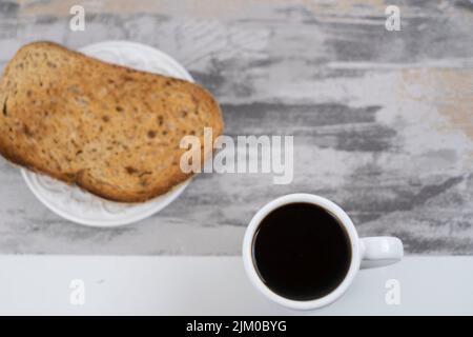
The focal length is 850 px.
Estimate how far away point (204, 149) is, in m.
0.647
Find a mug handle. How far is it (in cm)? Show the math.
Location: (381, 251)
Edges: (362, 254), (403, 248)
Apparent span = √((403 - 362)² + (254 - 248)²) = 41 px
Physical span ≈ 2.7 cm
Depth = focal length · physical span / apparent span = 850 · 2.7 / 41 = 56.0 cm
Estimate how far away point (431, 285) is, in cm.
66.8
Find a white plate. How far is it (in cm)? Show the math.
Location: (88, 201)
Edges: (84, 222), (145, 45)
Apparent span = √((145 - 84)² + (222 - 45)²) = 187 px
Physical span ≈ 14.1 cm
Depth = focal length · physical span / apparent span = 850 · 14.1 / 187 = 64.1 cm
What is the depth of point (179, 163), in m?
0.642
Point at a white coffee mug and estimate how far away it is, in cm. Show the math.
Location: (358, 251)
Edges: (243, 249), (403, 253)
Apparent span = √((403 - 243)² + (253 - 249)²) = 160 px
Physical span ≈ 10.4 cm
Depth = focal length · physical span / apparent span = 850 · 10.4 / 160 = 55.2 cm
